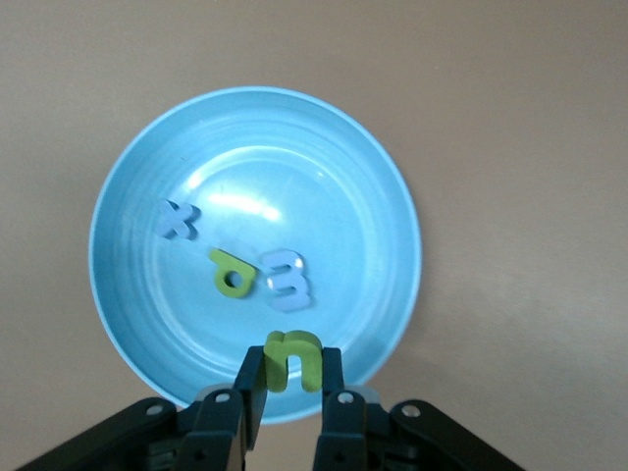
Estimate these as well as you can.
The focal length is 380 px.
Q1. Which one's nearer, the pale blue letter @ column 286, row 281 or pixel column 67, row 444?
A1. pixel column 67, row 444

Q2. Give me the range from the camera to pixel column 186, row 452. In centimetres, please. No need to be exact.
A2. approx. 9 centimetres

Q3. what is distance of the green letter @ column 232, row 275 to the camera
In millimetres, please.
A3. approx. 243 millimetres

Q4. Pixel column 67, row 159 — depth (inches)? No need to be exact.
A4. approx. 10 inches

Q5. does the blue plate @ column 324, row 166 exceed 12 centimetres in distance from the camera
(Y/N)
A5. Y

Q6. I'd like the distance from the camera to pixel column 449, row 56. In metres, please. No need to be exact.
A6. approx. 0.24 metres

